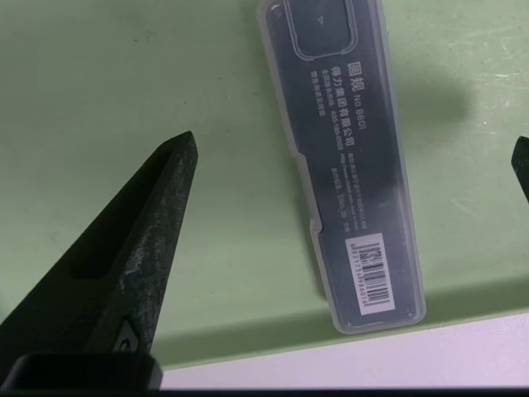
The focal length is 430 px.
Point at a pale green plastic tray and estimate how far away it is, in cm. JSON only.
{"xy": [81, 45], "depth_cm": 13.6}
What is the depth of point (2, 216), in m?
0.158
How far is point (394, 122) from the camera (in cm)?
13.2
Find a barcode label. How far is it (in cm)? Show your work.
Location: (366, 250)
Edge pixels: (353, 277), (388, 270)
Span in pixels = sqrt((388 - 353)^2 + (277 - 270)^2) = 36 px
True span ≈ 1.3 cm
Distance from the camera = focal length * true span / span in pixels = 430 * 1.3 / 36 = 15.5 cm
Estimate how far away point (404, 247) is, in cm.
14.7
